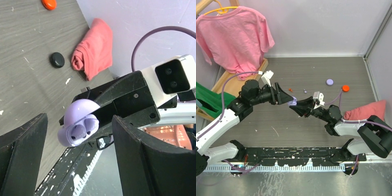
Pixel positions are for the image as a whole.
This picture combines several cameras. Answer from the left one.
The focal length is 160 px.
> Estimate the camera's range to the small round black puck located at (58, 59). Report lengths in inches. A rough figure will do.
Close to 19 in.
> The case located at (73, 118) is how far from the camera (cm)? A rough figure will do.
15 cm or so.
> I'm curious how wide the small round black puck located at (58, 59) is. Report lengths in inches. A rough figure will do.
Something like 2 in.
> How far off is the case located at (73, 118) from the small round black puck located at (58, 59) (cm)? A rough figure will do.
Roughly 36 cm in a straight line.
